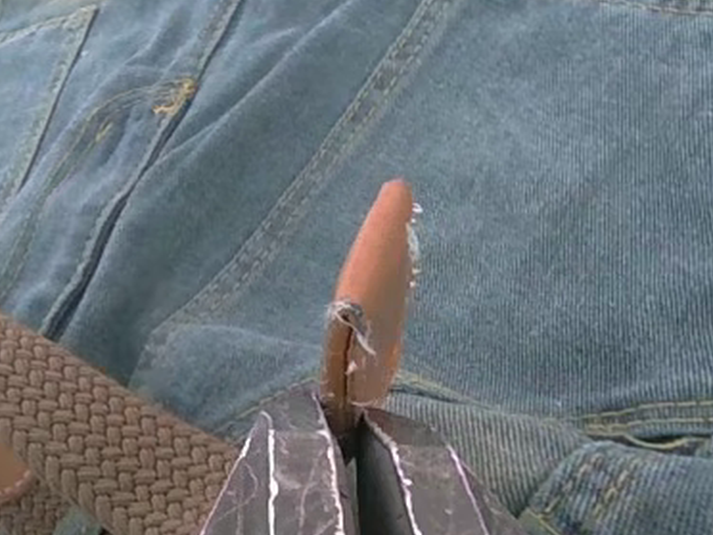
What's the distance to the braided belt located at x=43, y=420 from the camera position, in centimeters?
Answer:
It's roughly 14.4 cm from the lens.
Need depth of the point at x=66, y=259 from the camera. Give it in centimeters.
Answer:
I'd say 24.3 cm.
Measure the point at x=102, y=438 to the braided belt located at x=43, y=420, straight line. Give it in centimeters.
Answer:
Roughly 1.2 cm.
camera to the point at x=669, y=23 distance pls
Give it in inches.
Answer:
8.6 in from the camera.
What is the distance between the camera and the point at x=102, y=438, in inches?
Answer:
Roughly 5.7 in.
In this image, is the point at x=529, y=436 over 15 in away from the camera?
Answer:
No.
